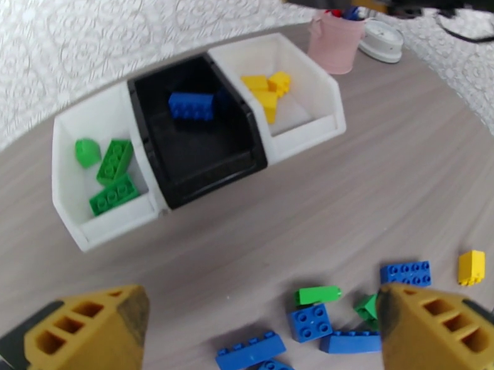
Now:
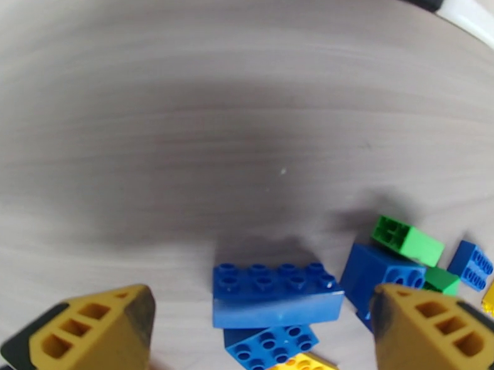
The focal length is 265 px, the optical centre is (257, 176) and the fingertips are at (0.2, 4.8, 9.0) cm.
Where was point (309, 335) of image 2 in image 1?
[286, 367]
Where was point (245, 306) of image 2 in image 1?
[231, 358]
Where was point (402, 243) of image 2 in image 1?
[299, 300]
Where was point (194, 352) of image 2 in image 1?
out of view
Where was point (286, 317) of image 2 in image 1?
[255, 357]
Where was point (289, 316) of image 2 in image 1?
[256, 356]
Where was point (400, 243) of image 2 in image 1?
[299, 300]
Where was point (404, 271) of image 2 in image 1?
[306, 311]
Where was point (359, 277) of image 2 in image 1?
[292, 326]
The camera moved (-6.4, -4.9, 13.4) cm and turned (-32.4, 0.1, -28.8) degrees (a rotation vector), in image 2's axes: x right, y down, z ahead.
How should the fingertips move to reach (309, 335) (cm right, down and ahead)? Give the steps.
Same point in image 1: (286, 367)
Lens distortion: too large to triangulate
Depth ~ 12.9 cm
Right of the camera ~ 3.0 cm
Down from the camera ~ 9.3 cm
Offset = (right, down, depth) - fingertips = (3.0, 9.3, 12.9) - (0.2, 4.8, 9.0) = (2.8, 4.5, 3.9) cm
Between the fingers? no
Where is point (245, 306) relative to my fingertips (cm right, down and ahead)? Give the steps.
Same point in image 1: (231, 358)
Lens distortion: too large to triangulate
Depth ~ 10.8 cm
Right of the camera ~ -0.6 cm
Down from the camera ~ 5.9 cm
Offset = (right, down, depth) - fingertips = (-0.6, 5.9, 10.8) - (0.2, 4.8, 9.0) = (-0.8, 1.1, 1.8) cm
Between the fingers? maybe
